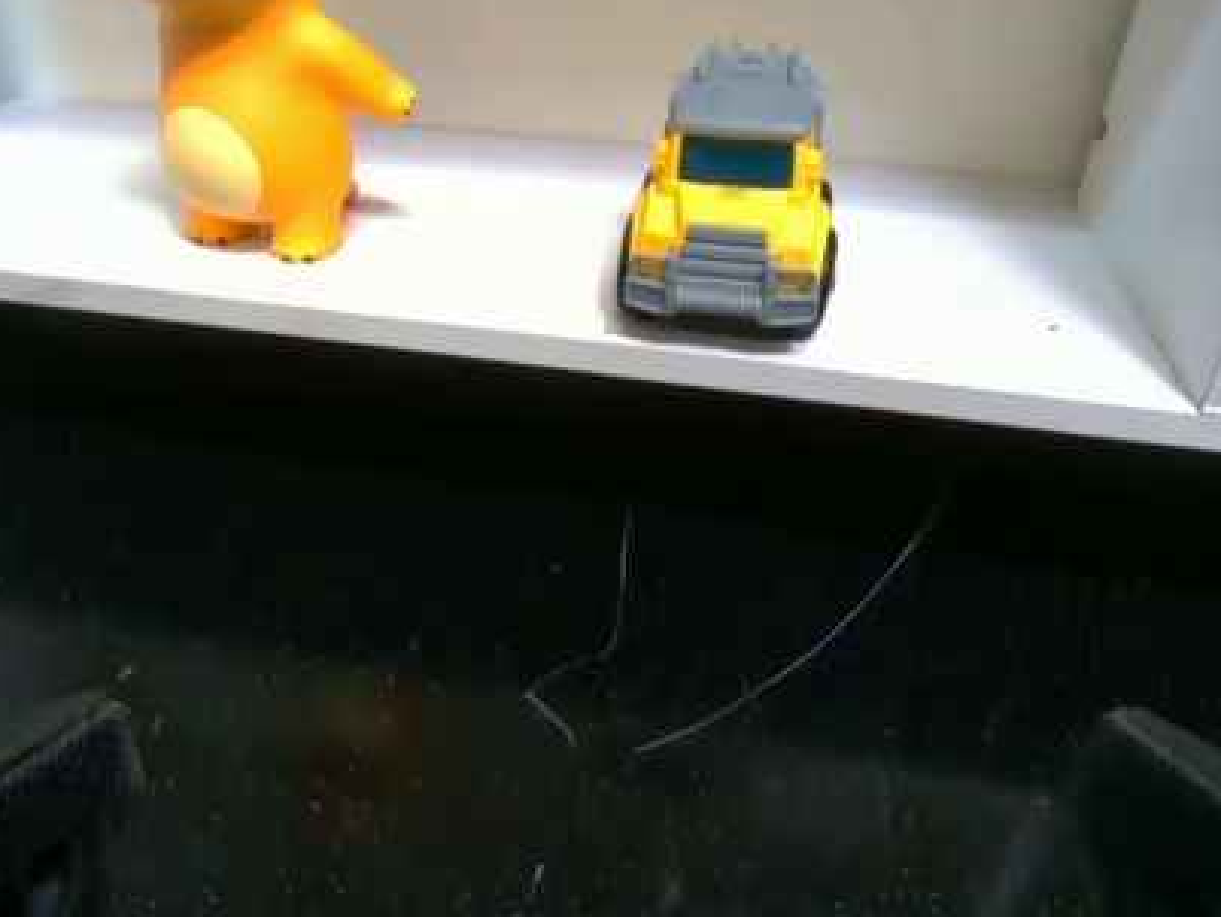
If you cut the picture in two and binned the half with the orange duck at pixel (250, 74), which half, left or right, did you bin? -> Left.
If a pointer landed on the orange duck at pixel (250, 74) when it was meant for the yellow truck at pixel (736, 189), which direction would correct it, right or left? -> Right.
